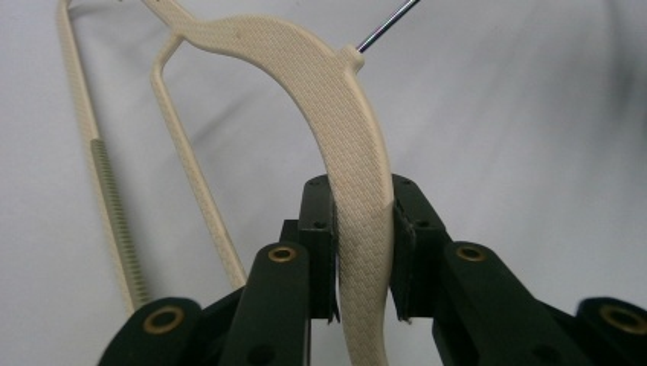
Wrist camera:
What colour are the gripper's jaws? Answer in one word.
Black
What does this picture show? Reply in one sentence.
It shows a black gripper grasping the curved part of a beige plastic-looking item against a pale background.
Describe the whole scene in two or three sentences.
A black gripper with brass-coloured rings at its joints holds a curved, textured beige object between its jaws. A thin metal rod sticks out from the object, and slender beige arms extend on the left, one with a greenish ridged strip. The background is a plain, pale grey surface.
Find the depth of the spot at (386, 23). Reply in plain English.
It's 24.8 cm away.
